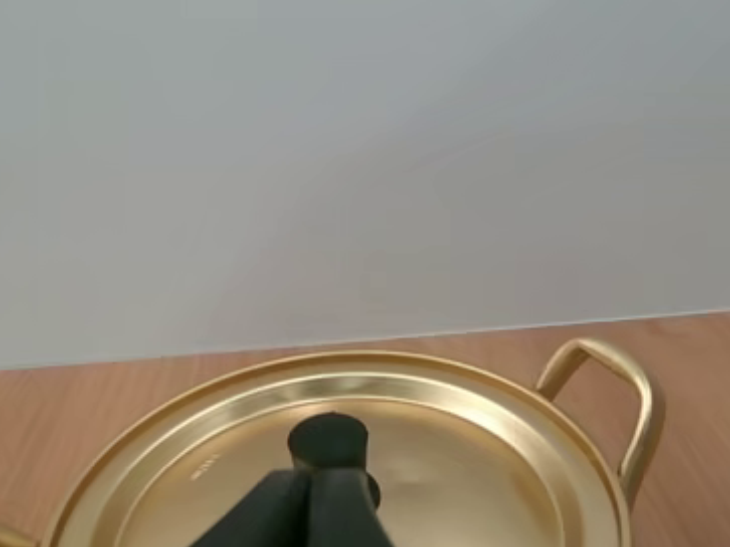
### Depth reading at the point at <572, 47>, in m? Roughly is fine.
0.38 metres

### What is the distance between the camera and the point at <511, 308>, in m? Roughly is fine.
0.44 metres

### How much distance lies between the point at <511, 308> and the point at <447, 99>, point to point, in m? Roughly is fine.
0.13 metres

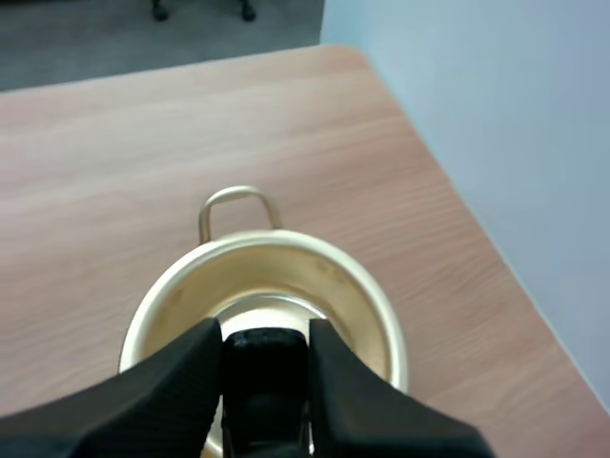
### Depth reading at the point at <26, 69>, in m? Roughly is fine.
1.48 metres

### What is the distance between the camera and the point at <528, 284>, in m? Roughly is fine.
0.40 metres

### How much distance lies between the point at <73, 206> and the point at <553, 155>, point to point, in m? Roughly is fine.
0.51 metres

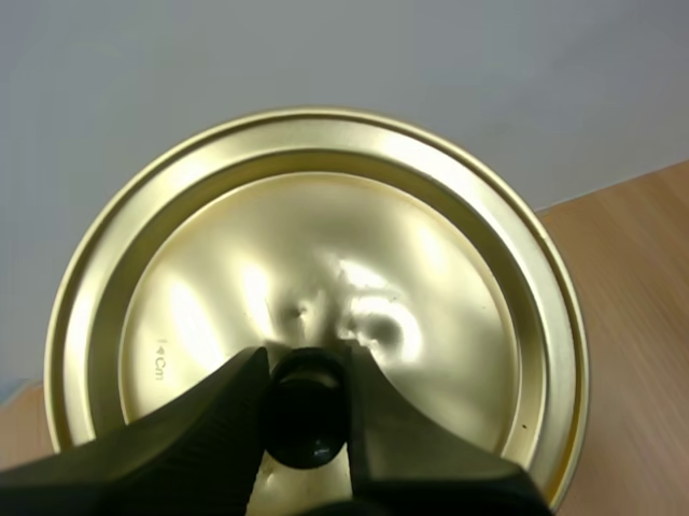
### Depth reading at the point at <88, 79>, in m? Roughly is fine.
0.21 metres

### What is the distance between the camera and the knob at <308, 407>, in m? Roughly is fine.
0.11 metres

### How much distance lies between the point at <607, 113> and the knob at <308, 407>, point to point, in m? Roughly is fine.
0.34 metres

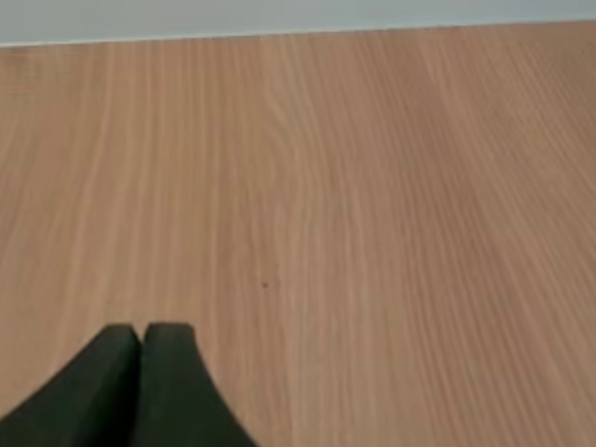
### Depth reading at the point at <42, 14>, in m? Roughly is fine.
0.39 metres

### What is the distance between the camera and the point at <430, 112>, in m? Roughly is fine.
0.36 metres

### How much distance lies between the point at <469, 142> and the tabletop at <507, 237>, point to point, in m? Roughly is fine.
0.06 metres

